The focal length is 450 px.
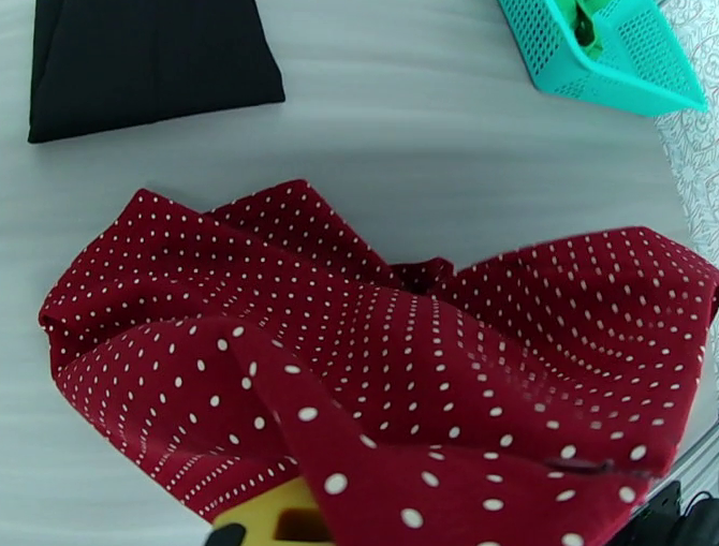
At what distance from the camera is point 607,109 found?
1.861 ft

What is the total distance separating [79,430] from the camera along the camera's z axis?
26.1cm

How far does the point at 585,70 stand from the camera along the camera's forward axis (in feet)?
1.349

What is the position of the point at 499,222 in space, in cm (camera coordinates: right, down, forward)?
(13.8, -4.9, 42.9)

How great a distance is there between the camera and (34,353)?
261mm

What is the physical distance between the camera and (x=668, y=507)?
0.429 metres

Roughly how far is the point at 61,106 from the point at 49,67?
0.164ft

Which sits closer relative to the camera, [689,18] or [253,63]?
[253,63]

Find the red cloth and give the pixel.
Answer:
(430, 372)

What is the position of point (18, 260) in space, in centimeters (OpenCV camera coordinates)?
(-26.3, -0.7, 26.9)

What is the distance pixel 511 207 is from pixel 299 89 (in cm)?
23.9

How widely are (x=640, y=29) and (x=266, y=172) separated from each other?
0.671 meters

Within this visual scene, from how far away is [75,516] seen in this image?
24.0 cm

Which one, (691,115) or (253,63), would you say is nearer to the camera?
(253,63)

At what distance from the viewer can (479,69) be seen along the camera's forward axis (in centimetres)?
47.9

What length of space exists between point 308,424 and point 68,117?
335mm

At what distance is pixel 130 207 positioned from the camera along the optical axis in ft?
0.981

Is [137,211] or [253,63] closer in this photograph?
[137,211]
